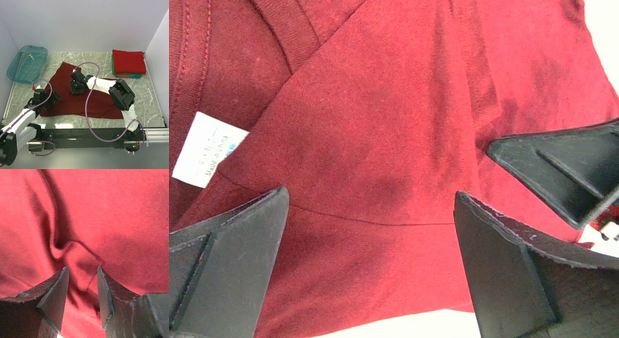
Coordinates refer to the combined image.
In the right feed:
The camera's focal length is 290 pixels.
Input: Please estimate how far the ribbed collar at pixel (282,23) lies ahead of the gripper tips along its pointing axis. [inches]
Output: 2.1
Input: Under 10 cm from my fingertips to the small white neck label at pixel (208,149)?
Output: yes
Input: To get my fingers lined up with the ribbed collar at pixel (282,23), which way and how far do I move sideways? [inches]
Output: left 1.6
